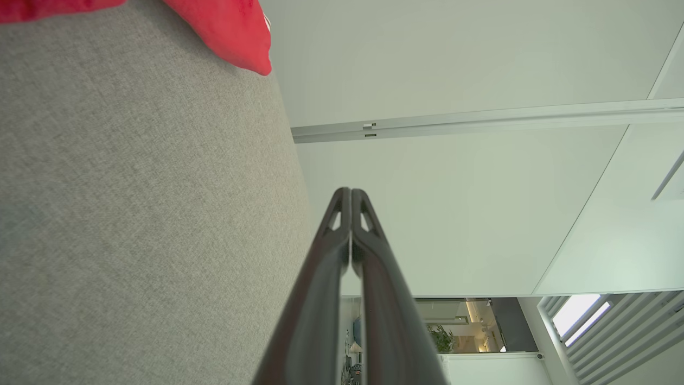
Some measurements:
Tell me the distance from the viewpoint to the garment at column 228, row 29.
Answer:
17 centimeters
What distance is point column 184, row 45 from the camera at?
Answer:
16 centimeters
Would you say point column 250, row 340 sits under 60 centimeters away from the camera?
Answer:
yes
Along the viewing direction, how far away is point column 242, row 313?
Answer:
23 centimeters
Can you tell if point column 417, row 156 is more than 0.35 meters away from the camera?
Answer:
yes
